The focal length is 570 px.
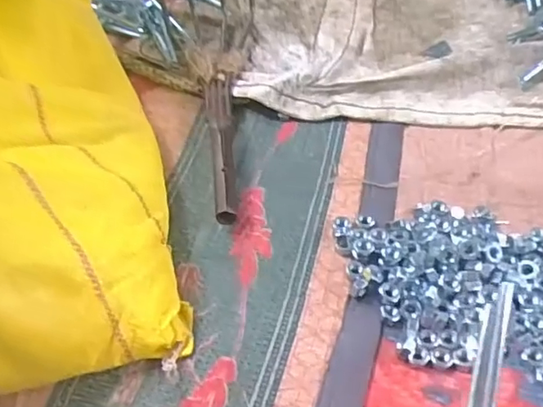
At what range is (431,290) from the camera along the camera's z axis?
0.383m

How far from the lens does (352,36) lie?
0.570 m

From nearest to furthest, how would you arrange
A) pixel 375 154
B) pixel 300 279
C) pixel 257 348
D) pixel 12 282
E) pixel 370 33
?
pixel 12 282, pixel 257 348, pixel 300 279, pixel 375 154, pixel 370 33

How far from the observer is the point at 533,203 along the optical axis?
431mm

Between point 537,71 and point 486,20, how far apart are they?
9.5cm

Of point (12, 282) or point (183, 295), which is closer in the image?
point (12, 282)

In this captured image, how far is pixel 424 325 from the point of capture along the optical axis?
0.371 m

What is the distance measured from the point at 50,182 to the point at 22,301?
3.36 inches

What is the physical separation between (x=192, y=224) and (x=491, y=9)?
15.47 inches

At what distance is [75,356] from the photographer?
34.7 cm

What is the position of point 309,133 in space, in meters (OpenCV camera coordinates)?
(0.034, -0.062, 0.503)

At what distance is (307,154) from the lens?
48.6cm

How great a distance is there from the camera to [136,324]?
358 millimetres

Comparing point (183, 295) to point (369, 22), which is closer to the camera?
point (183, 295)

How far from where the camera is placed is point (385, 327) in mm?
379

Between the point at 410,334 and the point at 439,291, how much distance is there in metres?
0.038

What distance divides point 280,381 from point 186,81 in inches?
12.30

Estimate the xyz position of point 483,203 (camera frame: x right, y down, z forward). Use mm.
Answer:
(164, 0, 438)

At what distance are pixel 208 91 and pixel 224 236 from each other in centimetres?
15.6

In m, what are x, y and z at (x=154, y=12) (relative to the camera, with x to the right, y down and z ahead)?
(-0.129, -0.211, 0.627)

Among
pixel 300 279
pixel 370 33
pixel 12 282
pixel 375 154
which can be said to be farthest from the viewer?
pixel 370 33

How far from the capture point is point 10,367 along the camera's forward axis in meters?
0.333
